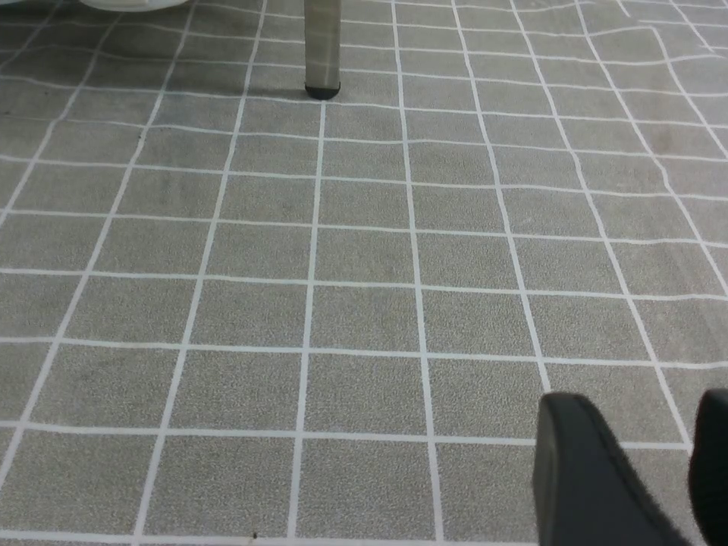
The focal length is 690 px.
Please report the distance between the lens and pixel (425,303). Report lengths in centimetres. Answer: 30.4 centimetres.
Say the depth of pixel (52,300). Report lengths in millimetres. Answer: 291 millimetres.
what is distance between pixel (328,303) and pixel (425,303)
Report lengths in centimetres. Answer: 4.3 centimetres.
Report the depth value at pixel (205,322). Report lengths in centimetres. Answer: 28.8 centimetres.
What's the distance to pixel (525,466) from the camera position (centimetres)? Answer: 24.7 centimetres.
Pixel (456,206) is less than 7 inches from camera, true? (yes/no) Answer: No.
